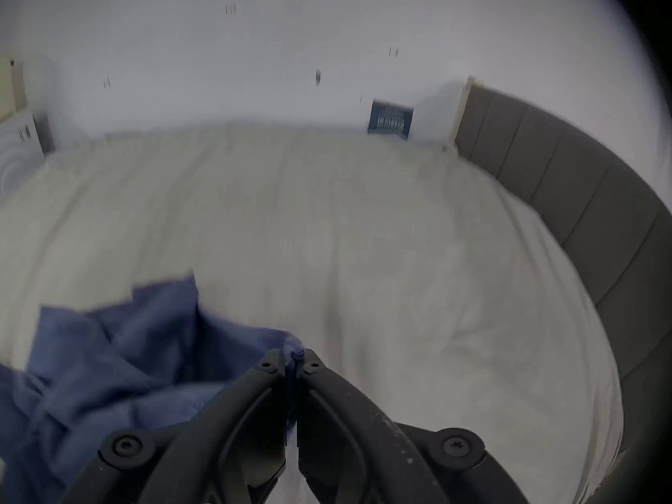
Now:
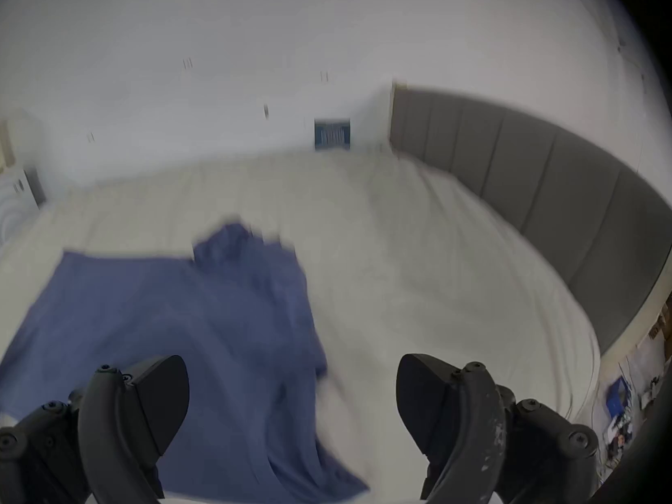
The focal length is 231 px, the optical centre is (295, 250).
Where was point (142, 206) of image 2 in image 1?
[143, 172]
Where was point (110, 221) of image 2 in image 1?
[101, 187]
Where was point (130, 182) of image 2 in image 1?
[142, 138]
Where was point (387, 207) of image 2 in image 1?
[474, 238]
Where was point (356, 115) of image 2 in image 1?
[421, 105]
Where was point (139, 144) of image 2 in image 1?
[160, 96]
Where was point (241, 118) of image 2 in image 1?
[286, 82]
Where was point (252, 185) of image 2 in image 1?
[295, 166]
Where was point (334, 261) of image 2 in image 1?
[419, 325]
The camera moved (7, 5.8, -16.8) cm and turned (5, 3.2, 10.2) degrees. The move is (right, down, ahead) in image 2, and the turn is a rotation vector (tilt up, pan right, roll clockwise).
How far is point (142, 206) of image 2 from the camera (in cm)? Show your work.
Same point in image 1: (143, 172)
Lens distortion: too large to triangulate
Estimated depth ≈ 60.1 cm
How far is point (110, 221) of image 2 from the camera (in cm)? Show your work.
Same point in image 1: (101, 187)
Lens distortion: too large to triangulate
Estimated depth ≈ 54.4 cm
